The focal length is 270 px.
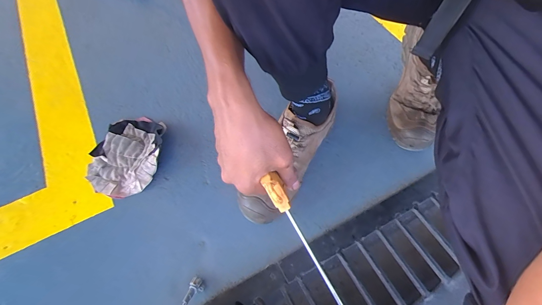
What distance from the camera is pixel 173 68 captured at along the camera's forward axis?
695mm

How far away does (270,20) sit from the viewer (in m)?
0.253

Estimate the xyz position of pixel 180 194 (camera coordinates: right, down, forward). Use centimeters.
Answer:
(-17.2, 8.0, 51.5)

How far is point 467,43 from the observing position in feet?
0.991

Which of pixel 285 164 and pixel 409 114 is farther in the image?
pixel 409 114

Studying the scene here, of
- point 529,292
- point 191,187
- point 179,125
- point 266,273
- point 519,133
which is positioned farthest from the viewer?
point 179,125

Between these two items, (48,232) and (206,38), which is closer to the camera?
(206,38)

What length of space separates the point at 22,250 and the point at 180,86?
1.439 feet

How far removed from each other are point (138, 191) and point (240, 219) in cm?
20.6

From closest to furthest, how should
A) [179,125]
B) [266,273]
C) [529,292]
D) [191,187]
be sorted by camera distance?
[529,292] → [266,273] → [191,187] → [179,125]

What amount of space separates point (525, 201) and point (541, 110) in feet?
0.293

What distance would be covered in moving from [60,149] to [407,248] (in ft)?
2.439

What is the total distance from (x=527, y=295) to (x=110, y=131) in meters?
0.647

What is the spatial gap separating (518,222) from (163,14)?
928mm

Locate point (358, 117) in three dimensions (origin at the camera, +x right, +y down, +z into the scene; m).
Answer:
(0.195, -0.078, 0.603)

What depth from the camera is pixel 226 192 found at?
517mm

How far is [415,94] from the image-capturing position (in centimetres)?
53.0

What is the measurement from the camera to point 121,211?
510 mm

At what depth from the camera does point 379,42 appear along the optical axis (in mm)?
712

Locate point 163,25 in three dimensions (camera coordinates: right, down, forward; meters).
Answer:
(-0.316, -0.374, 0.797)

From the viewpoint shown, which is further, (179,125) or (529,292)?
(179,125)

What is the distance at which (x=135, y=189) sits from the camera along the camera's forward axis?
0.521 meters

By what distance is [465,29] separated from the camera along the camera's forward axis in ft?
0.993
